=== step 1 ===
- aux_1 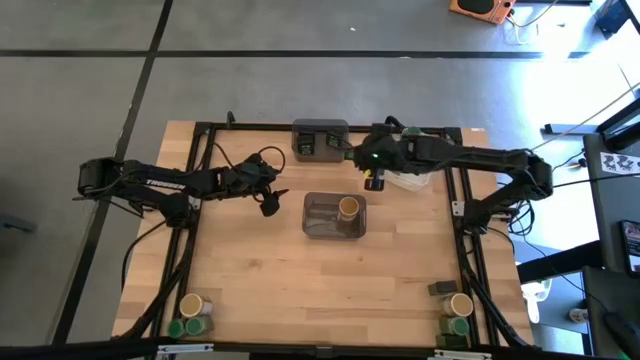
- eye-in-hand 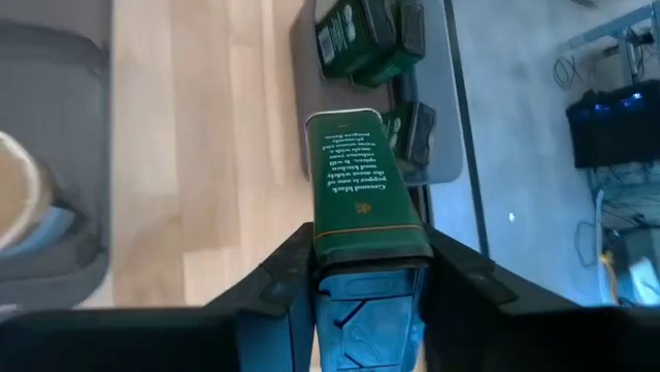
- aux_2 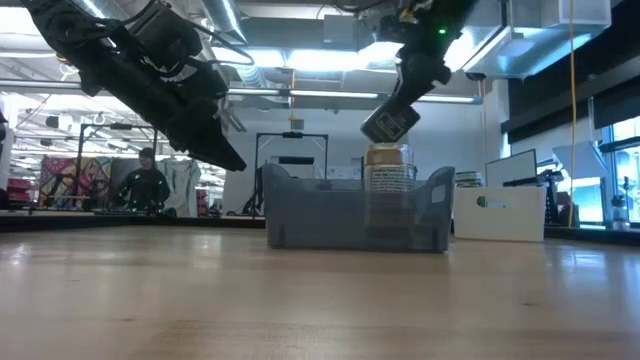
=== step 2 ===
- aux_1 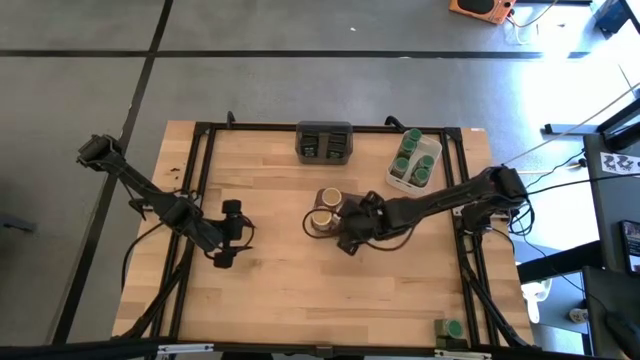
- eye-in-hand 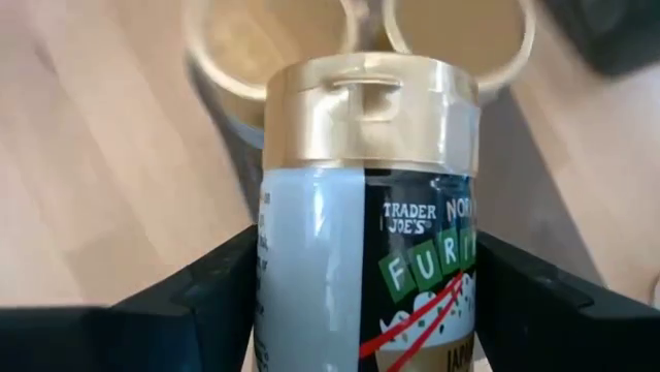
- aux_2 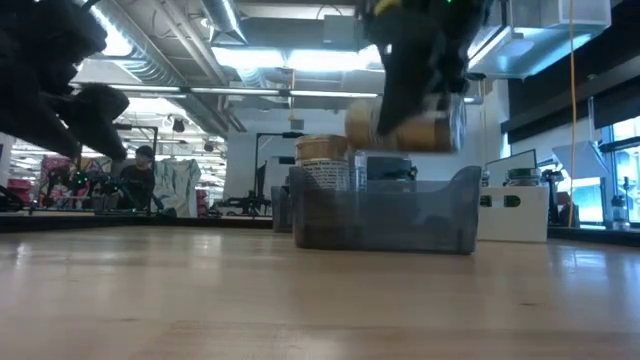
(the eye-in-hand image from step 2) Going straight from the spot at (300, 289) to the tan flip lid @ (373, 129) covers 3.7 cm.
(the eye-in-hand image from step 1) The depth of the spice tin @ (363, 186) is 10.3 cm.
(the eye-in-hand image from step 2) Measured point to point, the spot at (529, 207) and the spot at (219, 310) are 23.5 cm apart.
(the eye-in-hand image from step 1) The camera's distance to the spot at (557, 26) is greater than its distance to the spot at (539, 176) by 31.8 cm.
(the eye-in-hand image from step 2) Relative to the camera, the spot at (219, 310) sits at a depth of 6.5 cm.
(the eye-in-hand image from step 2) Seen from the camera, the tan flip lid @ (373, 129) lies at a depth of 7.1 cm.
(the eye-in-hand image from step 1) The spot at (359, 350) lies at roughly 9.4 cm from the camera.
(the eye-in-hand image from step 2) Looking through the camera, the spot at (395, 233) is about 6.9 cm away.
